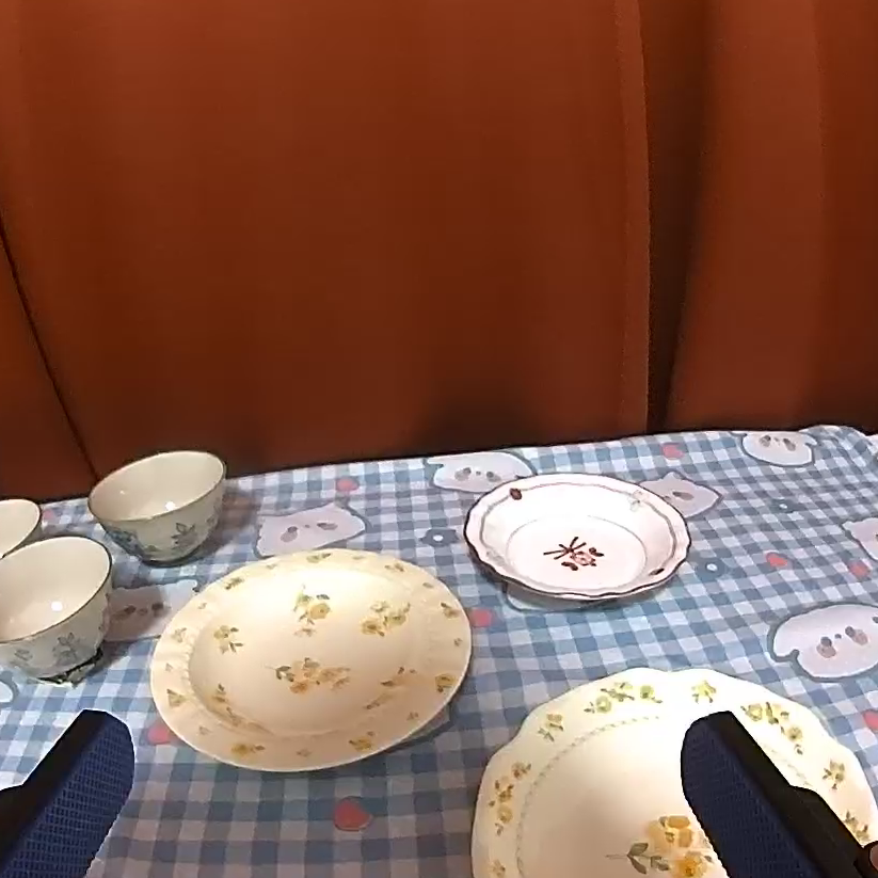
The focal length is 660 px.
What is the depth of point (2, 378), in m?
0.57
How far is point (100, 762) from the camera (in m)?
0.10
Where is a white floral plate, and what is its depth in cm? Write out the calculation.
Position in the image: (307, 663)
Edges: (150, 678), (470, 643)
Apparent size = √((470 − 150)² + (678 − 643)²) = 322 px
Physical size ≈ 20.3 cm
Depth = focal length × physical size ÷ apparent size = 660 × 20.3 ÷ 322 = 41.6 cm
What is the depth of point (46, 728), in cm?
39.5
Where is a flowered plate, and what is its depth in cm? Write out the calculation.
Position in the image: (580, 537)
Edges: (466, 524), (688, 549)
Apparent size = √((688 − 466)² + (549 − 524)²) = 223 px
Physical size ≈ 17.4 cm
Depth = focal length × physical size ÷ apparent size = 660 × 17.4 ÷ 223 = 51.5 cm
